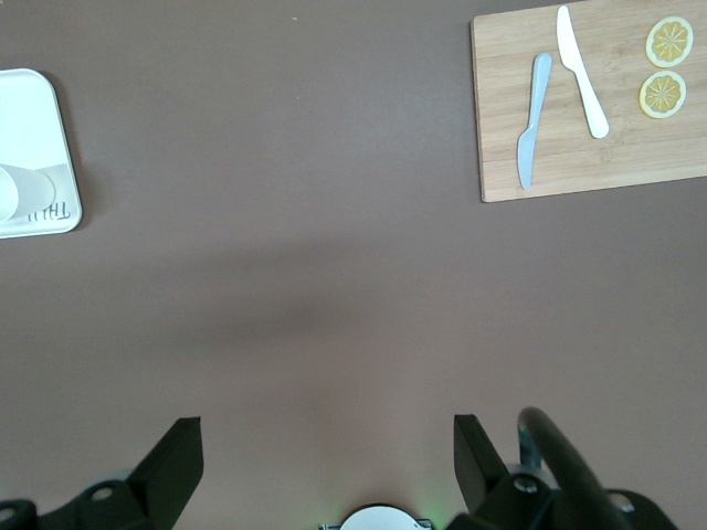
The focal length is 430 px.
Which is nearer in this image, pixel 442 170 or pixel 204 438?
pixel 442 170

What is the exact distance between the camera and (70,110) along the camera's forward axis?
1.921 ft

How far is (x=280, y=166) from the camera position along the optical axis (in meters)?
0.598

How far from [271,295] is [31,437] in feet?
1.538

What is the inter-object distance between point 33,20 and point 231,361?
536mm

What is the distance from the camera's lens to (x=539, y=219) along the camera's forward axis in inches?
23.99

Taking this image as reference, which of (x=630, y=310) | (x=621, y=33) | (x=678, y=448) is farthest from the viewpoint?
(x=678, y=448)

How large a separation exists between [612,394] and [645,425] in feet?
0.264

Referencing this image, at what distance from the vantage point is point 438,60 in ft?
1.863

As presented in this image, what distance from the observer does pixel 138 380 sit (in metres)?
0.667

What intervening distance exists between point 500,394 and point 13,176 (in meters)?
0.737

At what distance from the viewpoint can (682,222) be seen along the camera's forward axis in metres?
0.608

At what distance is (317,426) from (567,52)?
648 mm

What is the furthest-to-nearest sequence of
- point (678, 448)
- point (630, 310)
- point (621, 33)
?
point (678, 448) > point (630, 310) > point (621, 33)

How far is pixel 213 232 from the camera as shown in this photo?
61.8 centimetres

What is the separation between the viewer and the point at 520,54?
55.8 centimetres

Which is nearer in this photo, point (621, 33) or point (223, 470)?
point (621, 33)

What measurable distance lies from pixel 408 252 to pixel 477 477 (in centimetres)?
51.2

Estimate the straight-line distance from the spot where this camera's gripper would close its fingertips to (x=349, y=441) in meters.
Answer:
0.566

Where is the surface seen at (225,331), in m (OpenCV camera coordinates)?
(-0.198, 0.099, 0.649)

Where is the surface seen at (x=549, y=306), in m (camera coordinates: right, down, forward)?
(0.289, 0.059, 0.636)

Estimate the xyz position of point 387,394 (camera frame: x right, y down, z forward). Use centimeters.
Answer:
(4.9, 20.0, 66.8)

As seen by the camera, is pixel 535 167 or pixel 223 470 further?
pixel 223 470

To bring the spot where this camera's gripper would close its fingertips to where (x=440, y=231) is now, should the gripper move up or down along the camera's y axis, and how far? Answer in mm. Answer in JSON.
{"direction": "up", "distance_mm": 111}

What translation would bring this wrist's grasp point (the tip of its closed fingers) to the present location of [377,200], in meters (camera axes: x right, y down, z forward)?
(0.041, -0.154, 0.443)

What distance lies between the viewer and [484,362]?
0.655m

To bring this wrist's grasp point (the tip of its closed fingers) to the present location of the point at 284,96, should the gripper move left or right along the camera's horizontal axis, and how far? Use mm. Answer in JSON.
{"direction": "left", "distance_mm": 86}
